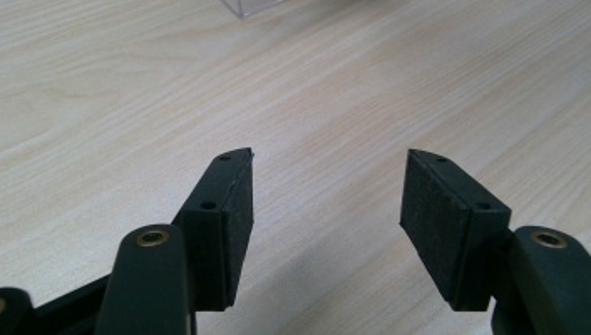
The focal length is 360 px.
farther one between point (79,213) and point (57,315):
Point (79,213).
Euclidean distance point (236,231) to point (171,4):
17.1 centimeters.
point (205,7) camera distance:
20.8 centimeters.
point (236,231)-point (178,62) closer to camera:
Point (236,231).
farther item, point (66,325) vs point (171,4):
Point (171,4).
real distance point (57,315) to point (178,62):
14.3 centimeters.
